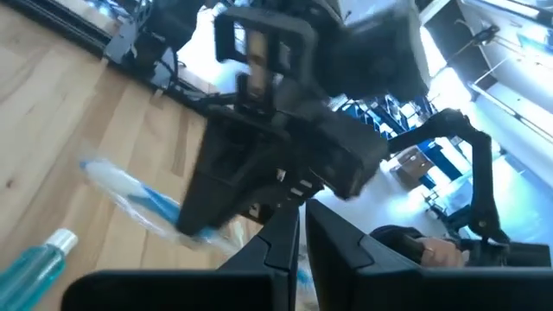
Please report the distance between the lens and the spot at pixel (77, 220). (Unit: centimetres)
The spot at pixel (77, 220) sits about 31.0 cm away.
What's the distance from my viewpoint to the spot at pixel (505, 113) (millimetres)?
I'd say 4279 mm.
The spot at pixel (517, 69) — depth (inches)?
161.6 in.
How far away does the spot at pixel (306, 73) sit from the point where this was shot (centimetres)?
About 15.7 cm from the camera.
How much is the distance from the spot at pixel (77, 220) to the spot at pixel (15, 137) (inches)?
~4.9 in
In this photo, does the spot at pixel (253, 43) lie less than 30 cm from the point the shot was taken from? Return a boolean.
True
